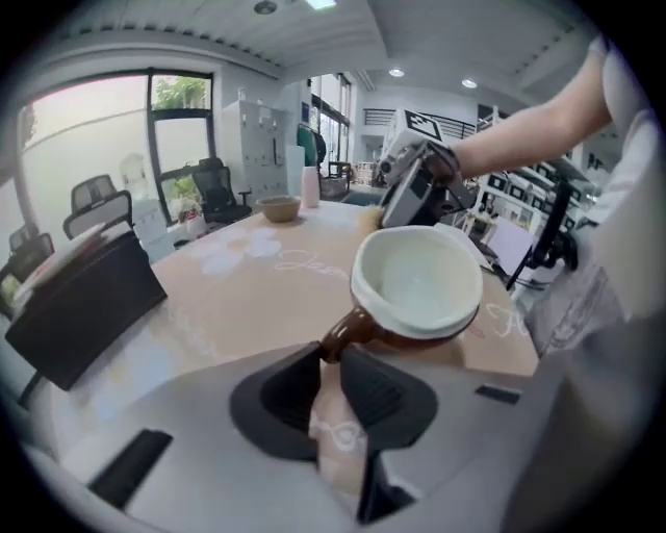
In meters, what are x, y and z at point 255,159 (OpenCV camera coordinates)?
(-1.018, -1.460, 1.793)

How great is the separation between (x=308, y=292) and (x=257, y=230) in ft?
0.732

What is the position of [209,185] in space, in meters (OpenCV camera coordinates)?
(-1.542, -1.033, 1.596)

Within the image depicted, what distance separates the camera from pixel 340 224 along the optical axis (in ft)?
1.202

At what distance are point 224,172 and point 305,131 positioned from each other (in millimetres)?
1789

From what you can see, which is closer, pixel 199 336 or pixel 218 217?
pixel 199 336

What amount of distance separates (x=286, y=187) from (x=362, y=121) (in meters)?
4.067

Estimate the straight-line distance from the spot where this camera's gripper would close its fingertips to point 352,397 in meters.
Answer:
0.041

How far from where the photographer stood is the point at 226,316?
140 millimetres

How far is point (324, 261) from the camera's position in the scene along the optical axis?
0.232 metres

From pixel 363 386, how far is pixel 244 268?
207 mm

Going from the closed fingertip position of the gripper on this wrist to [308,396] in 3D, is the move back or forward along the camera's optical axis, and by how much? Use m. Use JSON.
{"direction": "back", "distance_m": 0.032}

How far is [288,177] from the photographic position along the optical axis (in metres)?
2.475

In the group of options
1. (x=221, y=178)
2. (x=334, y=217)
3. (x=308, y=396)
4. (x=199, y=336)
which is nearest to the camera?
(x=308, y=396)

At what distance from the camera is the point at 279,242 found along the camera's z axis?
0.919 feet

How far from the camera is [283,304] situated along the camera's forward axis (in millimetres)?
161

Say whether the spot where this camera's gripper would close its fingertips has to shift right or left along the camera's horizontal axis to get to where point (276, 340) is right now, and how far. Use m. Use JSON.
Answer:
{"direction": "left", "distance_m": 0.055}

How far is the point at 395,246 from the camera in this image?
13.0 cm

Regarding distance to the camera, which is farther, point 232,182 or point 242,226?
point 232,182

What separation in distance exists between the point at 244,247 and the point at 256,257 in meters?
0.050

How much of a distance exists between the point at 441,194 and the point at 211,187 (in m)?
2.406

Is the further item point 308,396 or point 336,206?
point 336,206

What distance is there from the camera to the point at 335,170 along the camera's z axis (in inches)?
136.23

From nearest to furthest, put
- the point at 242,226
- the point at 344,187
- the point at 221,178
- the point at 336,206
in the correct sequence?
1. the point at 242,226
2. the point at 336,206
3. the point at 221,178
4. the point at 344,187

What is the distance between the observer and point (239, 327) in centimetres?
13.3

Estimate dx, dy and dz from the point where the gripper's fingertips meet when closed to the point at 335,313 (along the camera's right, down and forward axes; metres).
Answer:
(-0.002, -0.005, 0.045)

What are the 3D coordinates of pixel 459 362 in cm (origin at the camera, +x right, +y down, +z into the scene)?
(11.7, 8.8, 10.4)
